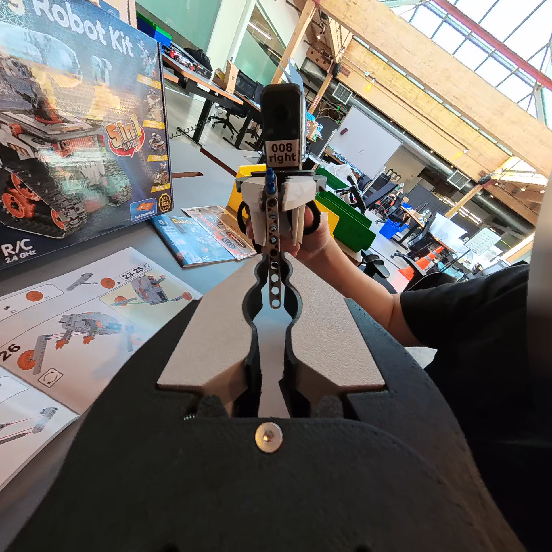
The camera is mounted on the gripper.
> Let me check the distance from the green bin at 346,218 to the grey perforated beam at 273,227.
I get 81.1 centimetres.
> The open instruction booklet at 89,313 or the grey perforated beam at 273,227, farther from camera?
The open instruction booklet is the farther one.
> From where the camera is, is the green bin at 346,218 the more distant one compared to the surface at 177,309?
Yes.
